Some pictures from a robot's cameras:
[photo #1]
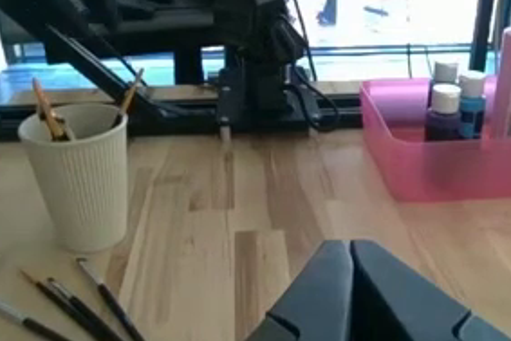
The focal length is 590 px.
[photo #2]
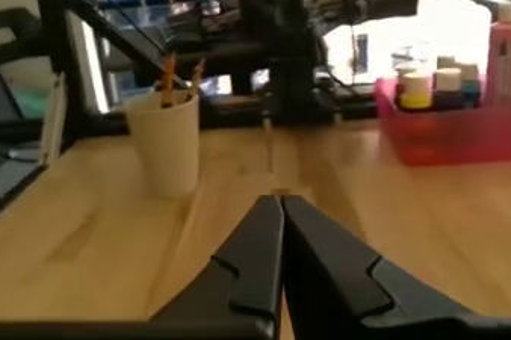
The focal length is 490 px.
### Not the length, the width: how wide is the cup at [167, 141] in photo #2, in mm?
71 mm

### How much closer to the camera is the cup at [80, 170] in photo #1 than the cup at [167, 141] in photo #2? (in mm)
78 mm

